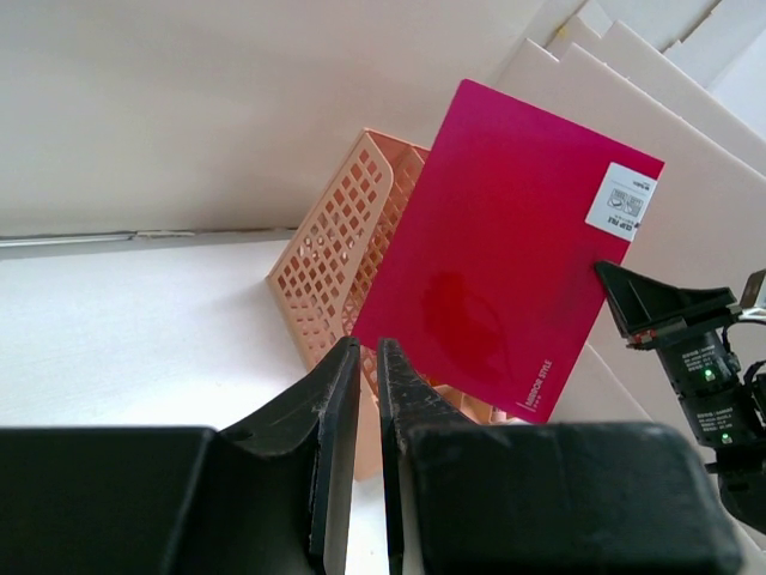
Give me the width of the red folder, please. Use cm. A rough figure will do. The red folder has a width of 23 cm.
What distance separates the red folder from the camera? Use cm. A rough figure will do. The range from the camera to the red folder is 51 cm.
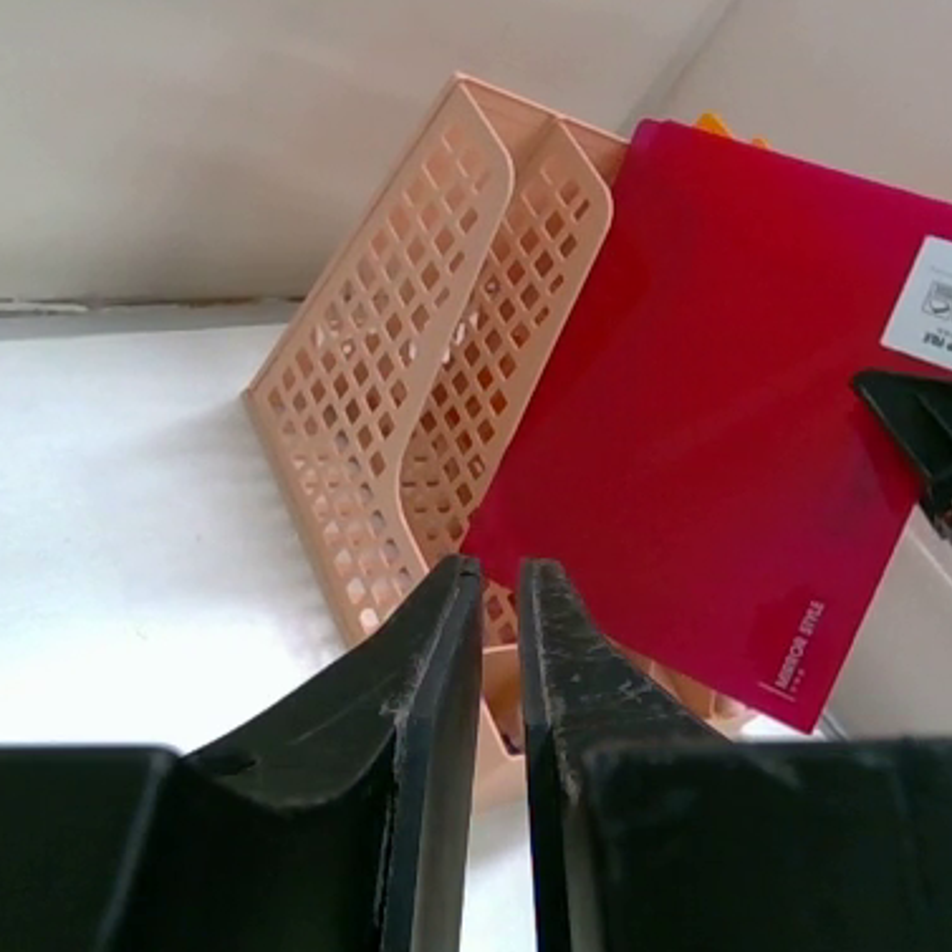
Give me the width of the peach-orange slotted file rack, please. Use cm. A rough figure will do. The peach-orange slotted file rack has a width of 16 cm.
What distance separates the peach-orange slotted file rack from the camera? Use cm. A rough figure will do. The range from the camera to the peach-orange slotted file rack is 58 cm.
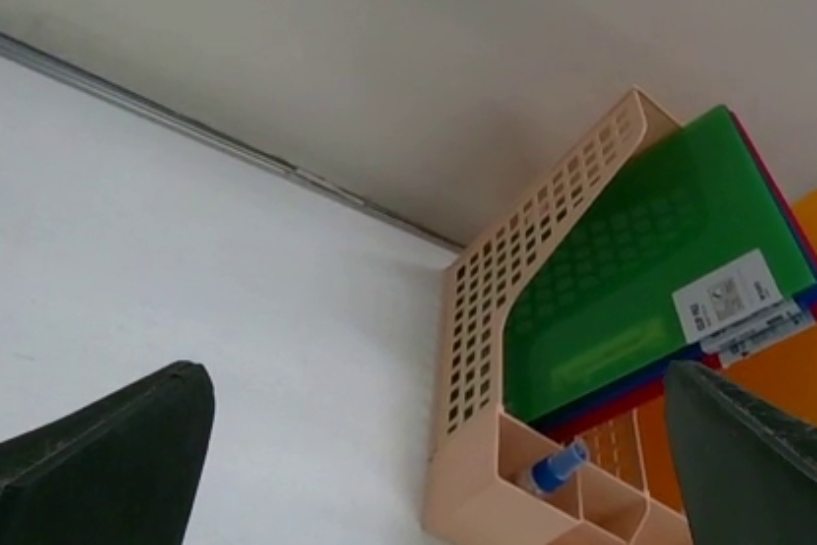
What distance separates the white label near column 739, row 290 from the camera? Use cm. A rough figure will do. The range from the camera to the white label near column 739, row 290 is 55 cm.
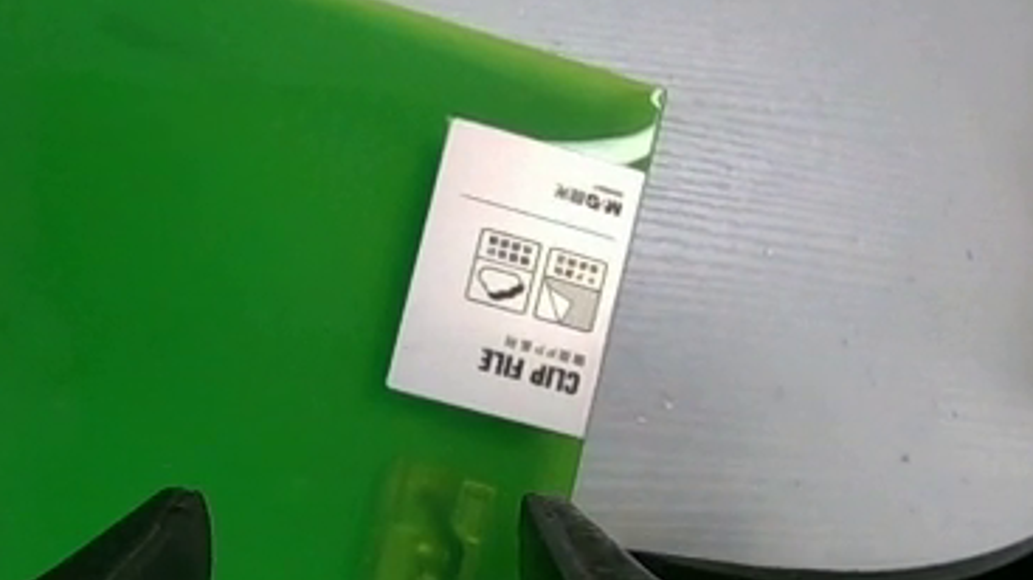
What distance separates the white label from the camera? Use cm. A rough figure will do. The range from the camera to the white label is 29 cm.
